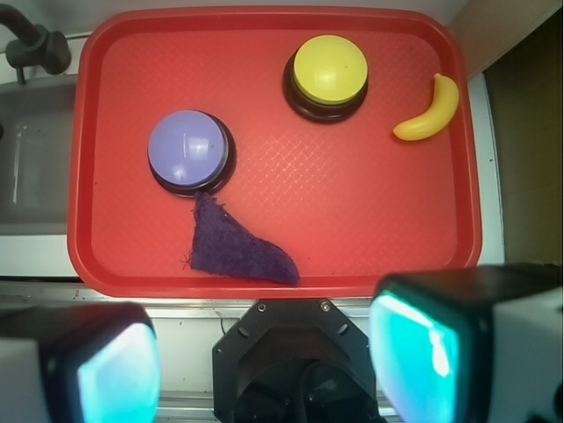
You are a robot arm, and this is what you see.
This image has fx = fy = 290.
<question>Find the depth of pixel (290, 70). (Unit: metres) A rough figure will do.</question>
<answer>0.27 meters</answer>
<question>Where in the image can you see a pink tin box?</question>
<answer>can't see any pink tin box</answer>
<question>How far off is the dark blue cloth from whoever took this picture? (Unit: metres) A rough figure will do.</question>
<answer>0.27 meters</answer>
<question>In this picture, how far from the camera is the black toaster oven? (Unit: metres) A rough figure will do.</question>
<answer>not in the image</answer>
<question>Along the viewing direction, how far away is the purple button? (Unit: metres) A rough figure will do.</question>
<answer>0.25 meters</answer>
